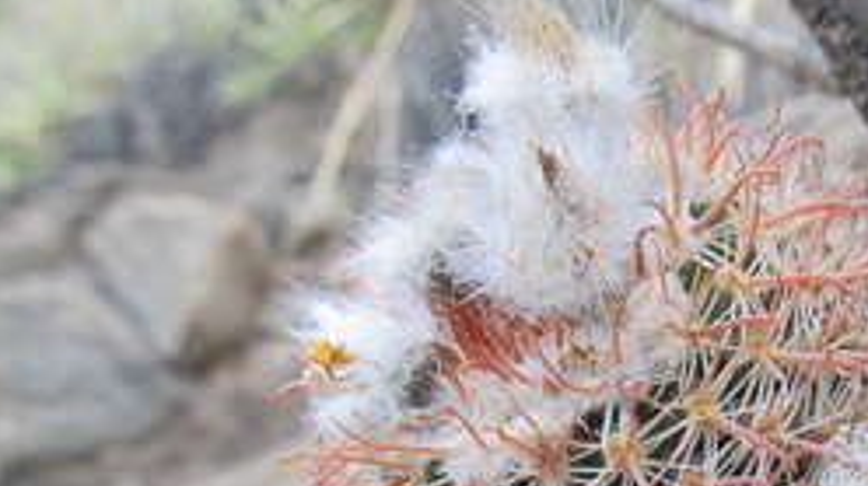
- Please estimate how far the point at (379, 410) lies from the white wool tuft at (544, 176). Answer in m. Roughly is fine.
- 0.03 m
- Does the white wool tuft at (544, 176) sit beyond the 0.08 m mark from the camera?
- yep
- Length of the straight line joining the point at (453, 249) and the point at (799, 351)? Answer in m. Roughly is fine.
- 0.04 m
